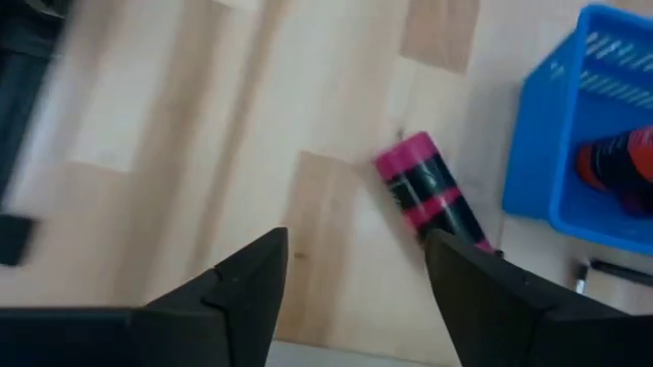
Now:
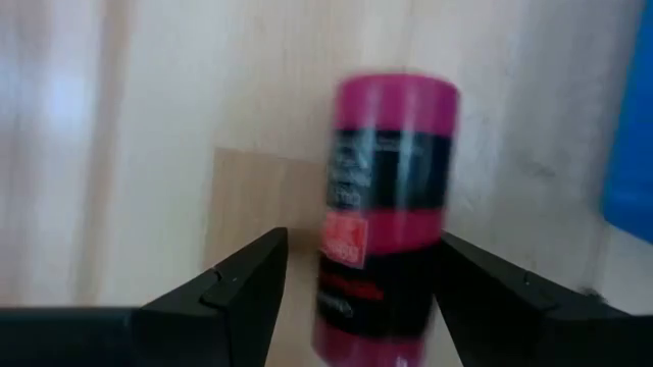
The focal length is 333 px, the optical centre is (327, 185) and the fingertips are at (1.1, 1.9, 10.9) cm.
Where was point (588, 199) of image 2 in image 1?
[496, 201]
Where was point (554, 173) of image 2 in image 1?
[481, 183]
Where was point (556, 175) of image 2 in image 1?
[482, 185]
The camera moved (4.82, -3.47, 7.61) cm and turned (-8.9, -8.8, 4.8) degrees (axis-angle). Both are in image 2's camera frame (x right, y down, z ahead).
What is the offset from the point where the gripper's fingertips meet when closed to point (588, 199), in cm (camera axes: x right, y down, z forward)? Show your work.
In image 1: (496, 201)
Lens distortion: small
With the camera's turn undone = (496, 201) rotated by (8.9, 8.8, -4.8) degrees = (567, 130)
Disparity in y = 130 - 199 = -69 px
Pixels from centre = 130 - 185 = -55 px
Depth = (focal length * move down - pixels from centre * move ahead) / disparity = (333 * (-3.47) - (-55) * 7.61) / (-69) = (-1155.51 - (-418.55)) / (-69) = -736.96 / (-69) = 10.7 cm
Right of the camera = (x - centre x) * depth / focal length = (588 - 327) * 10.7 / 333 = 8.4 cm
Down from the camera = (y - centre y) * depth / focal length = (199 - 185) * 10.7 / 333 = 0.4 cm
Offset = (right, down, depth) - fingertips = (8.4, 0.4, 10.7) - (1.1, 1.9, 10.9) = (7.3, -1.5, -0.2) cm
Would closing now pinch that exact spot? no
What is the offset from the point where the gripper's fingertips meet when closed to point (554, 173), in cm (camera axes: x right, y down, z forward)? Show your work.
In image 1: (481, 183)
Lens distortion: small
With the camera's turn undone = (481, 183) rotated by (8.9, 8.8, -4.8) degrees = (549, 111)
Disparity in y = 111 - 173 = -62 px
Pixels from centre = 111 - 185 = -74 px
Depth = (focal length * move down - pixels from centre * move ahead) / disparity = (333 * (-3.47) - (-74) * 7.61) / (-62) = (-1155.51 - (-563.14)) / (-62) = -592.37 / (-62) = 9.6 cm
Right of the camera = (x - centre x) * depth / focal length = (554 - 327) * 9.6 / 333 = 6.5 cm
Down from the camera = (y - centre y) * depth / focal length = (173 - 185) * 9.6 / 333 = -0.3 cm
Offset = (right, down, depth) - fingertips = (6.5, -0.3, 9.6) - (1.1, 1.9, 10.9) = (5.4, -2.2, -1.3) cm
Would closing now pinch that exact spot? no
